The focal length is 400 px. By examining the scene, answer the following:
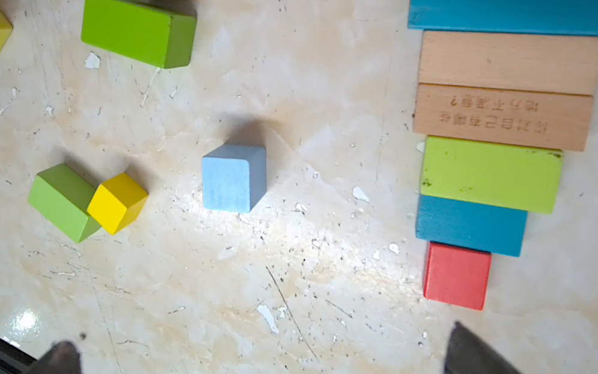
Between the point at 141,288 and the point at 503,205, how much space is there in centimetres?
25.1

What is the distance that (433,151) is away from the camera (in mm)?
216

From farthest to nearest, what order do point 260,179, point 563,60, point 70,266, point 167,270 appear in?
point 70,266
point 167,270
point 260,179
point 563,60

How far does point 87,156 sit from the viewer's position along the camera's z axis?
11.40 inches

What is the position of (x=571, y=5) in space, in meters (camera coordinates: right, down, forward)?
(0.121, -0.076, 0.182)

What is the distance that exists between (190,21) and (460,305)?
0.215 m

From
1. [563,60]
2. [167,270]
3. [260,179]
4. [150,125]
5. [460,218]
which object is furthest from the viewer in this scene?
[167,270]

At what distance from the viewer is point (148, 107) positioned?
266 mm

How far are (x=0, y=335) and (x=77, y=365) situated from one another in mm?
366

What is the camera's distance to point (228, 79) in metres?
0.246

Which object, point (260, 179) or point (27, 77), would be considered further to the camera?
point (27, 77)

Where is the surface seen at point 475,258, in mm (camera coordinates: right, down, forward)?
(91, 33, 228)

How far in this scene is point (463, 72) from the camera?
202mm

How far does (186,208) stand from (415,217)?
15.1cm

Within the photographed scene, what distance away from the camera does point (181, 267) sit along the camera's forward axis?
11.66 inches

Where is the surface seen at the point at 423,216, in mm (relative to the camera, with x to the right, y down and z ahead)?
(66, 13, 229)

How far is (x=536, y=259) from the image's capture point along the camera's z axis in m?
0.235

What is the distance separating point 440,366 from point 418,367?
1.3cm

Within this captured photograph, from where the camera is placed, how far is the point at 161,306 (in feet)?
1.018

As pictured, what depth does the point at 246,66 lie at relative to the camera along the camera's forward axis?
0.241 metres

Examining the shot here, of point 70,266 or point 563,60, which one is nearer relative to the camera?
point 563,60

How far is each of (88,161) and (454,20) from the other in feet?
0.850

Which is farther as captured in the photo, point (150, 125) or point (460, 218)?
point (150, 125)
